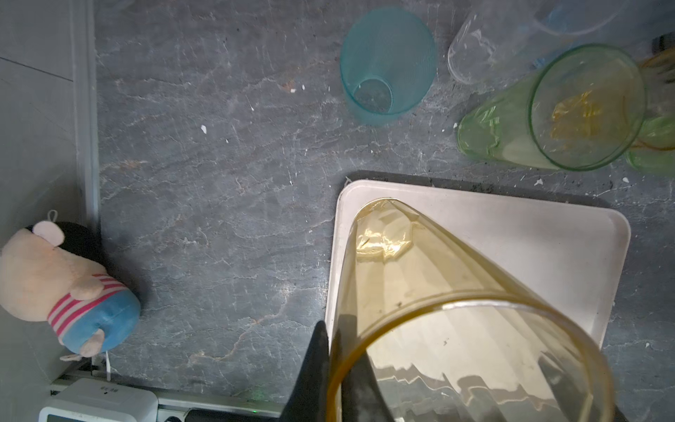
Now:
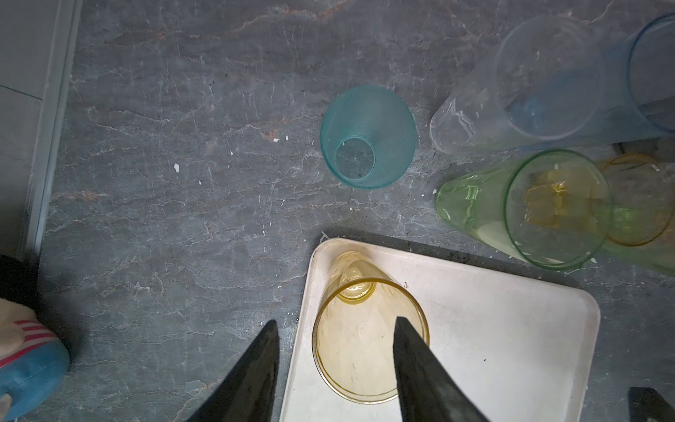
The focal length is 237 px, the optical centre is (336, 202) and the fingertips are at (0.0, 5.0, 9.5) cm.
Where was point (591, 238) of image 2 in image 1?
[623, 137]
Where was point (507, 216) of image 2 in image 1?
[533, 124]
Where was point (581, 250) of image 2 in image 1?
[612, 148]
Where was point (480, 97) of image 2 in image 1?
[503, 4]
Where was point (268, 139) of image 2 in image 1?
[286, 91]
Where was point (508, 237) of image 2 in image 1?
[536, 147]
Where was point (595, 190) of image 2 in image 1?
[627, 87]
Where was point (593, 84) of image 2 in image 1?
out of view
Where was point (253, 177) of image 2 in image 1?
[275, 130]
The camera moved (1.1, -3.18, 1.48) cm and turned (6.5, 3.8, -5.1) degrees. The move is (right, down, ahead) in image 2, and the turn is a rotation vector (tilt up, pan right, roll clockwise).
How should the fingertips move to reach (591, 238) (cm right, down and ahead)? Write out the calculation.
Match in image 1: (623, 137)
Lens distortion: small, but non-square pixels can throw off triangulation
Estimated depth ≈ 17.9 cm
Right of the camera = (x − centre x) × depth ÷ focal length = (591 − 336) × 17.9 ÷ 237 = 19.3 cm
Down from the camera = (y − centre y) × depth ÷ focal length = (238 − 202) × 17.9 ÷ 237 = 2.7 cm
From the fingertips = (right, down, depth) − fingertips = (19.3, 2.7, 17.9) − (0.0, 5.0, 9.5) = (19.3, -2.3, 8.4) cm
Between the fingers? no
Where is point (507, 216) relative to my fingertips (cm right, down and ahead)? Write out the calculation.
Match in image 1: (533, 124)
Lens distortion: small, but non-square pixels can throw off triangulation
Estimated depth ≈ 17.4 cm
Right of the camera = (x − centre x) × depth ÷ focal length = (507 − 336) × 17.4 ÷ 237 = 12.6 cm
Down from the camera = (y − centre y) × depth ÷ focal length = (216 − 202) × 17.4 ÷ 237 = 1.0 cm
From the fingertips = (right, down, depth) − fingertips = (12.6, 1.0, 17.4) − (0.0, 5.0, 9.5) = (12.6, -4.0, 7.9) cm
Between the fingers? no
